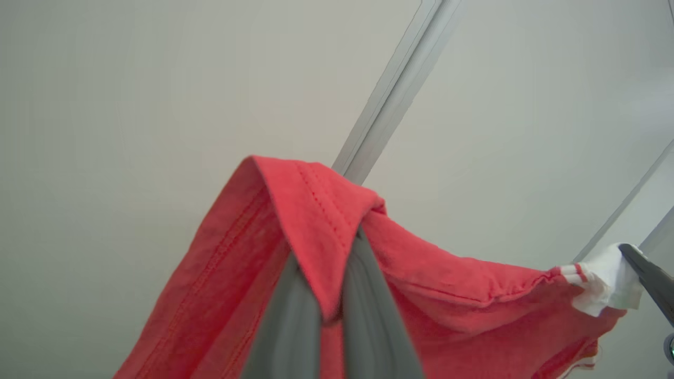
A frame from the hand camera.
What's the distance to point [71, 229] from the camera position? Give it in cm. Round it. 29
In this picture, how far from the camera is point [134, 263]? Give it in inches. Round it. 13
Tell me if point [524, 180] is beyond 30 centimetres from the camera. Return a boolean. true
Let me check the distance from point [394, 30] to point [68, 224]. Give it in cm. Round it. 48
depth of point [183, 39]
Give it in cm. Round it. 27
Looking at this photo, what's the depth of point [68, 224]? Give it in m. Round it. 0.29
